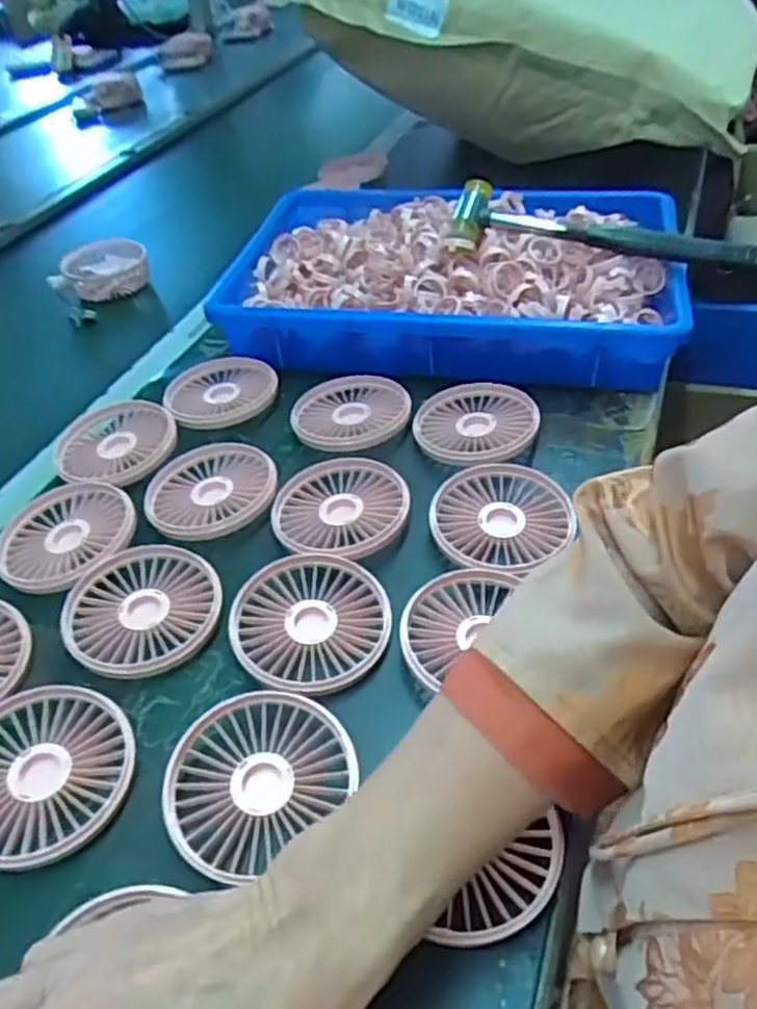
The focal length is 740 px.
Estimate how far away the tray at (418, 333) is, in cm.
64.0
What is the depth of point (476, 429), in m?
0.523
